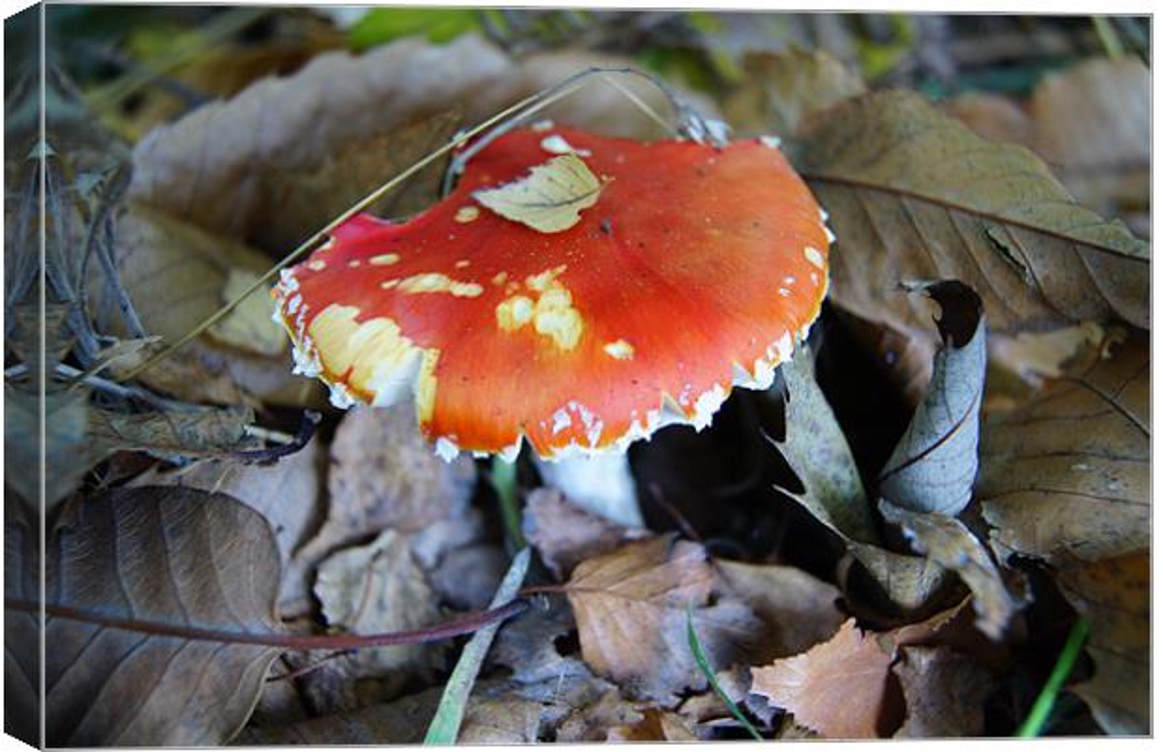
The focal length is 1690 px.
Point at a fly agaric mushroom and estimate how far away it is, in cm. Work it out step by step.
Location: (567, 297)
Endpoints: (297, 342), (826, 252)
Size in the image = √((826 - 297)² + (342 - 252)²) = 537 px
Physical size ≈ 8.5 cm
Depth = focal length · physical size / size in the image = 1690 · 8.5 / 537 = 26.8 cm
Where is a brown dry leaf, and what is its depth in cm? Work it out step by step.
Location: (349, 130)
Endpoints: (130, 192), (704, 102)
Size in the image = √((704 - 130)² + (192 - 102)²) = 581 px
Physical size ≈ 12.6 cm
Depth = focal length · physical size / size in the image = 1690 · 12.6 / 581 = 36.7 cm
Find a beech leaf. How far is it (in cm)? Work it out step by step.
Location: (963, 220)
Endpoints: (798, 145), (1147, 302)
Size in the image = √((1147 - 798)² + (302 - 145)²) = 383 px
Physical size ≈ 7.0 cm
Depth = focal length · physical size / size in the image = 1690 · 7.0 / 383 = 30.9 cm
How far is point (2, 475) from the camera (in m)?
0.256
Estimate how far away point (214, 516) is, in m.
0.276
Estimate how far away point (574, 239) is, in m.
0.276
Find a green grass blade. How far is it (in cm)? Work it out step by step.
Location: (473, 662)
Endpoints: (434, 743), (526, 548)
Size in the image = √((526 - 434)² + (743 - 548)²) = 216 px
Physical size ≈ 3.5 cm
Depth = focal length · physical size / size in the image = 1690 · 3.5 / 216 = 27.4 cm
